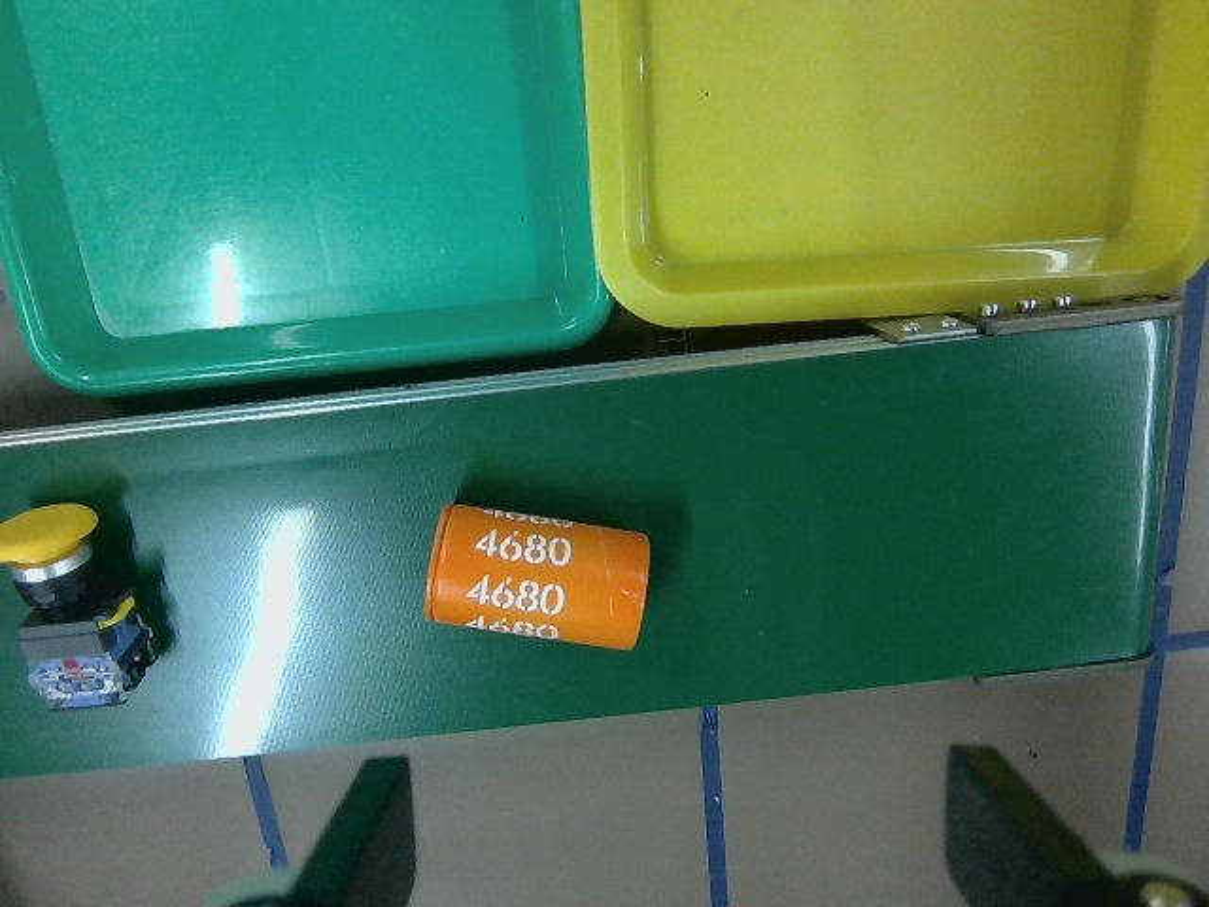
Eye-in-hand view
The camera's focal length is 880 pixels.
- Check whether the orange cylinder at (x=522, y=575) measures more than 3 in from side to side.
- no
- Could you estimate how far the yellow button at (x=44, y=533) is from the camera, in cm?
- About 33.1 cm from the camera.
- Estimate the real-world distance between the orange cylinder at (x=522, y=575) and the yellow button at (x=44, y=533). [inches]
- Somewhere around 7.2 in.
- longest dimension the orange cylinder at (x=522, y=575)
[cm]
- Around 8.1 cm, longest side.
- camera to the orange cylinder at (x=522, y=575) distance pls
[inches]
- Maybe 12.9 in.
